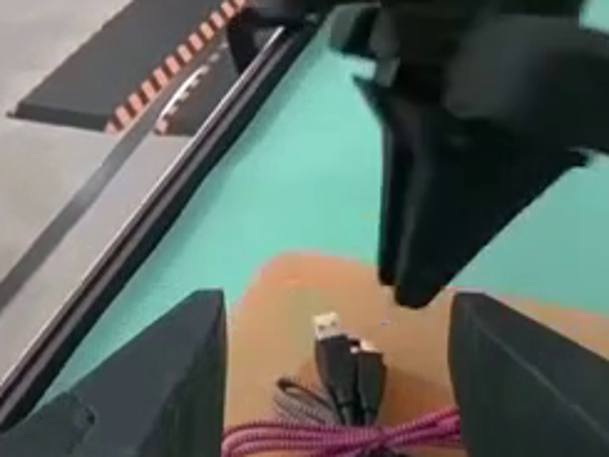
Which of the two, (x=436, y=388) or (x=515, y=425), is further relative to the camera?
(x=436, y=388)

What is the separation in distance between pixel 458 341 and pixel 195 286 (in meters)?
0.416

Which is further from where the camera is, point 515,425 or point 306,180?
point 306,180

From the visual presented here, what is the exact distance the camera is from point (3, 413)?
1.520ft

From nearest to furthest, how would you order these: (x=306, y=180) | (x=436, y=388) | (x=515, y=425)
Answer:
(x=515, y=425) < (x=436, y=388) < (x=306, y=180)

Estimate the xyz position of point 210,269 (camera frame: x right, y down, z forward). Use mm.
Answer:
(-61, 26, 517)

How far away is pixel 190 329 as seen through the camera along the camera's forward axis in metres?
0.091

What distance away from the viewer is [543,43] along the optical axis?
0.187 m

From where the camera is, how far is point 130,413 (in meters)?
0.070

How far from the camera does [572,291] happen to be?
0.433m

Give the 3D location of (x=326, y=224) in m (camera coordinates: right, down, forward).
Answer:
(0.014, -0.003, 0.525)

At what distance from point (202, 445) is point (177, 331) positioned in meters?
0.013

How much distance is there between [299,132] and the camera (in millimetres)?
606

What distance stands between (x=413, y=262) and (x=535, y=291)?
0.199 metres

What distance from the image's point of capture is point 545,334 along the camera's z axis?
93 millimetres

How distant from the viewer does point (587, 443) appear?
7.2cm

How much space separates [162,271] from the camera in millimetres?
527

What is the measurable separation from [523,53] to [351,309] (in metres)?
0.277

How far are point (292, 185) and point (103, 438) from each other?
498 millimetres

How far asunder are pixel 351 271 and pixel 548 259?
10.8cm

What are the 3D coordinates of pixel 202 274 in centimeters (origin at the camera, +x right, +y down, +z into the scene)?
(-6.6, 2.9, 51.4)

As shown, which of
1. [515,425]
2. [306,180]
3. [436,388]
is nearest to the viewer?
[515,425]
